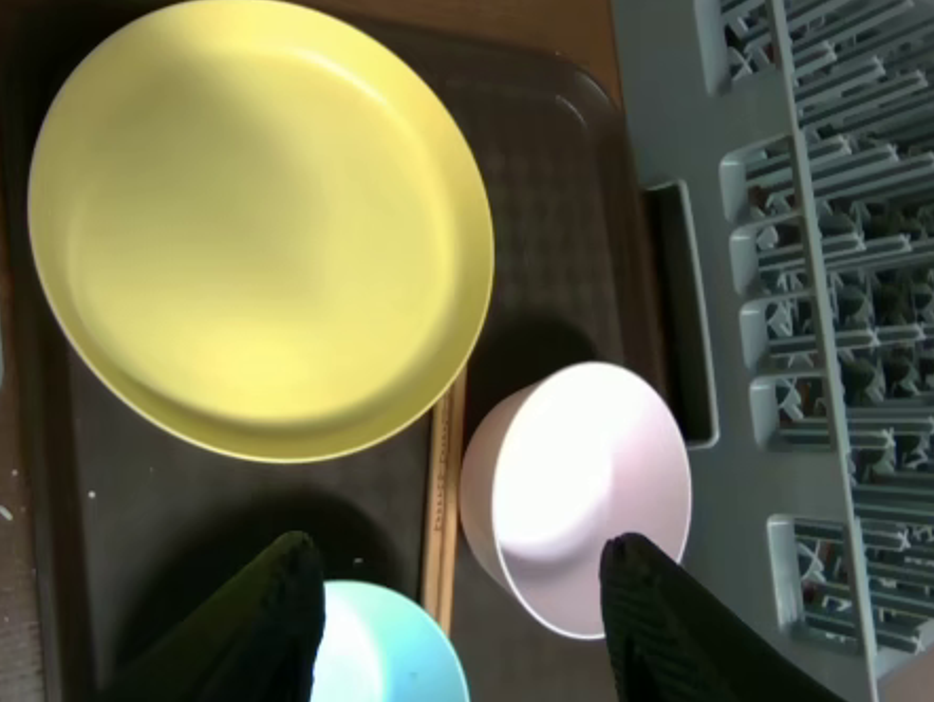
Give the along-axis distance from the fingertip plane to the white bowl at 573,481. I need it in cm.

21.0 cm forward.

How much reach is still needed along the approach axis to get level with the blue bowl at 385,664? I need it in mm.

That'd be 118 mm.

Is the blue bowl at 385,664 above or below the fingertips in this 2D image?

The blue bowl at 385,664 appears below the fingertips in the 2D image.

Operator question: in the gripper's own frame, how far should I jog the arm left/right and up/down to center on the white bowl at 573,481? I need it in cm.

Move 5.8 cm to the right and 15.3 cm down.

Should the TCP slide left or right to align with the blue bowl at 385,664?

Left for the blue bowl at 385,664.

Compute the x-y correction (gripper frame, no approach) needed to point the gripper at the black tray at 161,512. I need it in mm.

In the end effector's frame, pointing the fingers straight at the black tray at 161,512 calls for a shift of 109 mm to the left and 100 mm down.

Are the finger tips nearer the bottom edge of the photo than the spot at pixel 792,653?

No.

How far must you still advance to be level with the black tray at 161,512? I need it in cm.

Looks like 12.5 cm.

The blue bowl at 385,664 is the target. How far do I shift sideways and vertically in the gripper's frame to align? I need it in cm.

In gripper coordinates, pointing the fingers straight at the blue bowl at 385,664 calls for a shift of 3.0 cm to the left and 17.3 cm down.

